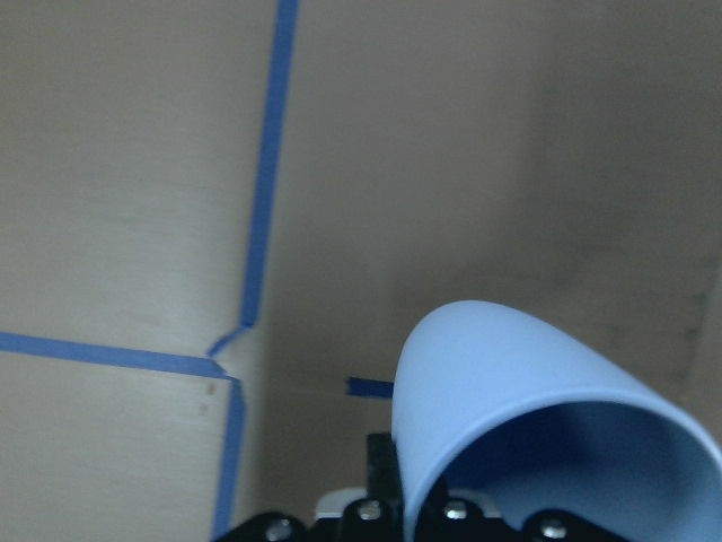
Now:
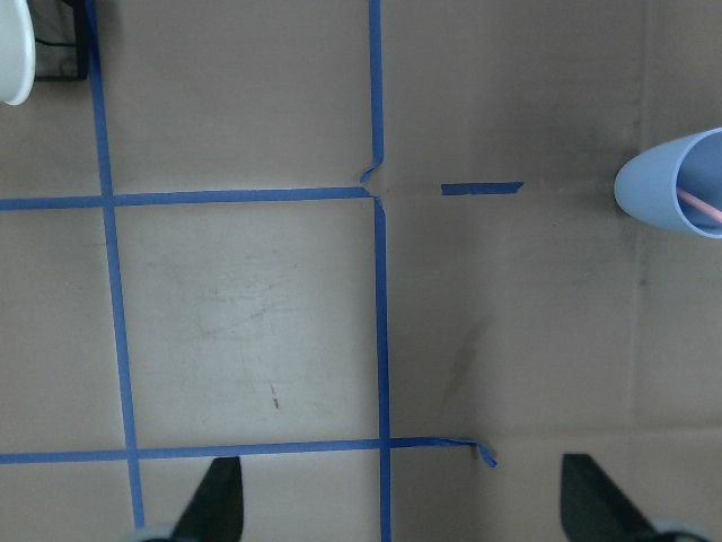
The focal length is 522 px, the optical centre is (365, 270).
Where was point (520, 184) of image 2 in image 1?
hidden
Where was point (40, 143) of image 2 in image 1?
out of view
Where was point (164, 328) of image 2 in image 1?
out of view
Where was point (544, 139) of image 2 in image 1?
hidden
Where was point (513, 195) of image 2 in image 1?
hidden
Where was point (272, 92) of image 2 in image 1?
[88, 179]
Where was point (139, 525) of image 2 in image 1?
out of view
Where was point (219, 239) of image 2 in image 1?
out of view
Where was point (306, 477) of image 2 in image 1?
out of view
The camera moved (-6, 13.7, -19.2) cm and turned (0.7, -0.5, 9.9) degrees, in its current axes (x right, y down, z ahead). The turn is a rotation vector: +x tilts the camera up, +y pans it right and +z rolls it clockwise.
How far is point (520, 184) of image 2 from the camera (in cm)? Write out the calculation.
In image 1: hidden, so can't triangulate
Depth by eye ≈ 47.2 cm
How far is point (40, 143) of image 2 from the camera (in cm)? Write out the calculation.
In image 1: out of view, so can't triangulate
Depth by eye ≈ 45.3 cm
